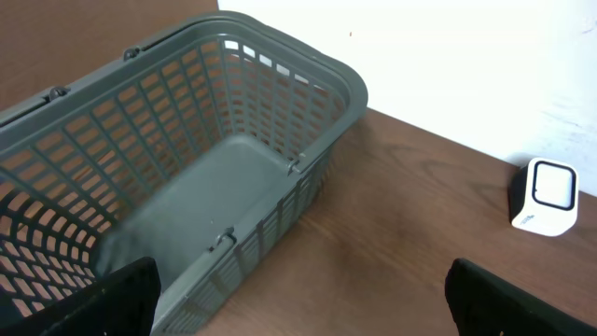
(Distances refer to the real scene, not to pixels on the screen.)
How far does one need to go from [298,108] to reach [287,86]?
0.130ft

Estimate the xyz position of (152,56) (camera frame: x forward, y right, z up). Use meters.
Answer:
(0.410, -0.202, 0.152)

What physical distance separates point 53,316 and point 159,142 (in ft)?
1.568

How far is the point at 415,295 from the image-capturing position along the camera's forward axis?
1.660 feet

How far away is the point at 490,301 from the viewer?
74 mm

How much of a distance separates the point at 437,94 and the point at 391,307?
1.422 ft

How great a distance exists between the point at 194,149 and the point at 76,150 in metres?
0.204

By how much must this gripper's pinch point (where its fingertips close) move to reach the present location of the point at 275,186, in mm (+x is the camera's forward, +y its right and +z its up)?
(205, -24, 16)

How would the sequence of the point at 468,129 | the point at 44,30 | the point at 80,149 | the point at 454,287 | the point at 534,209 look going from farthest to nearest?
the point at 468,129, the point at 534,209, the point at 44,30, the point at 80,149, the point at 454,287

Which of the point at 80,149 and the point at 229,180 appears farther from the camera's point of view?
the point at 229,180

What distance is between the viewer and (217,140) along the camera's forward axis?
2.013 ft

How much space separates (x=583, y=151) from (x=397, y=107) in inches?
14.17

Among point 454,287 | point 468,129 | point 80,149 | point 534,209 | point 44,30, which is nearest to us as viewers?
point 454,287

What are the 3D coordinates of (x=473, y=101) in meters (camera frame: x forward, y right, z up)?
(0.610, 0.350, 0.136)

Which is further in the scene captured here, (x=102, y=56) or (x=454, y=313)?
(x=102, y=56)

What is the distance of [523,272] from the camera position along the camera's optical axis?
21.05 inches

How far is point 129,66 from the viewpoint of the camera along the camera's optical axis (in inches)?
15.43

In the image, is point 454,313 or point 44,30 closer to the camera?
point 454,313

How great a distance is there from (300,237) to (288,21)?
1.580 ft

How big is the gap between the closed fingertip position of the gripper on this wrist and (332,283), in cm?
45.0

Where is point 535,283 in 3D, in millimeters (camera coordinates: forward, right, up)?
(524, 411, -201)

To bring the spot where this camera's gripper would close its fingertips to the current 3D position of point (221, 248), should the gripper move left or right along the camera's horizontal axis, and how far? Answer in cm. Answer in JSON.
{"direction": "left", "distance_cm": 6.6}

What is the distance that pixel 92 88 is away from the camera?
1.214ft

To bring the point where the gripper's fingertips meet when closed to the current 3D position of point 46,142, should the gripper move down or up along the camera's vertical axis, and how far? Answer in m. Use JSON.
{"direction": "up", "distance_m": 0.065}

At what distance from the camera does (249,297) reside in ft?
1.624

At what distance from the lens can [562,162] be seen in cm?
61.1

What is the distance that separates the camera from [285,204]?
0.383 m
